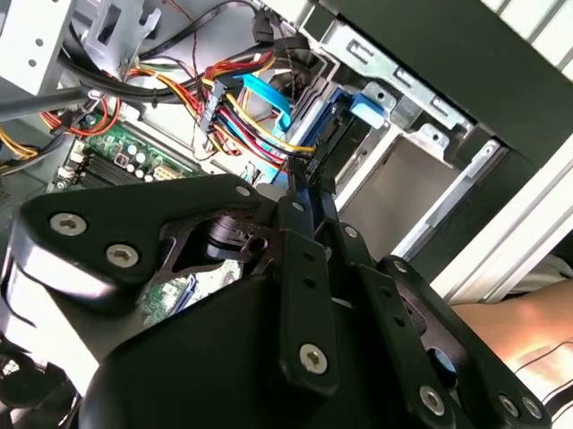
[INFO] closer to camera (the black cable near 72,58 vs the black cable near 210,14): The black cable near 72,58
